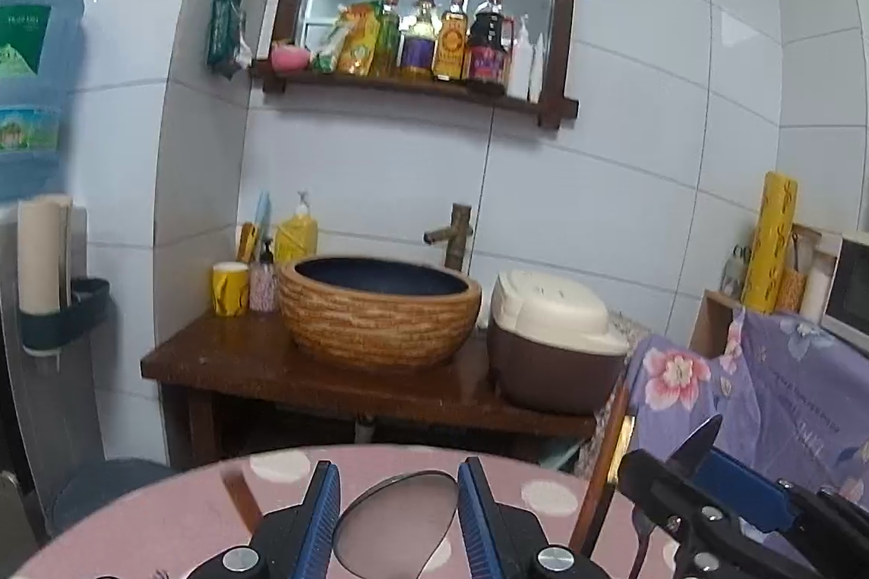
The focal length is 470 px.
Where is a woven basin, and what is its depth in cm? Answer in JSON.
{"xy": [358, 312], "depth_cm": 71.3}
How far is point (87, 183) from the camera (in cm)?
66.9
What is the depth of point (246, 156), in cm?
102.7
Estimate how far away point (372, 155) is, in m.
1.03
